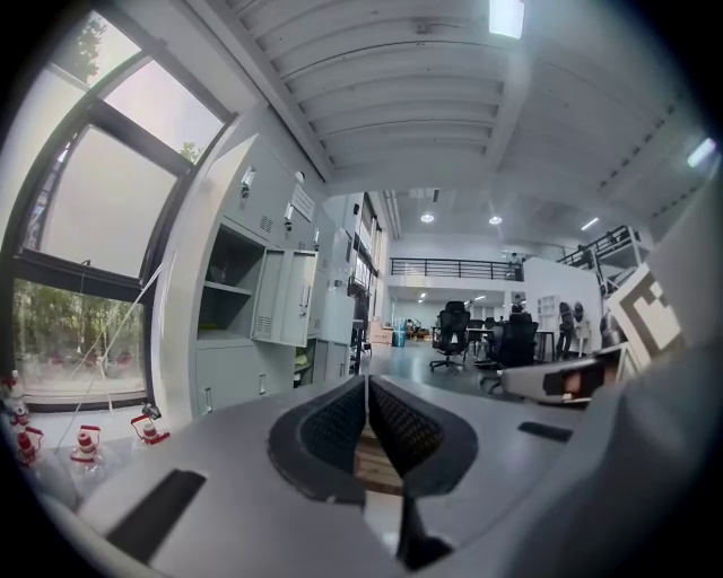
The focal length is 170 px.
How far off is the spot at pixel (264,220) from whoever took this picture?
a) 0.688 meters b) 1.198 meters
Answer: a
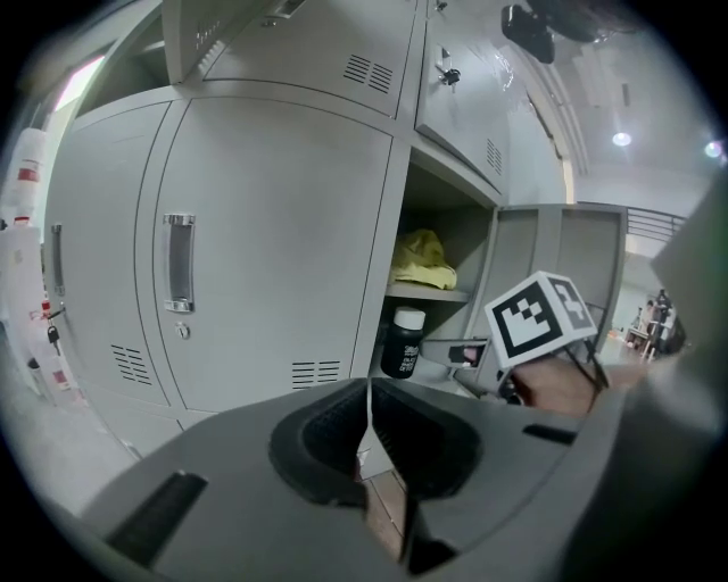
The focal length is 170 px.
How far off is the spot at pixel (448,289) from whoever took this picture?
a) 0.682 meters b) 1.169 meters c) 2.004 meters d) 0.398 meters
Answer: d
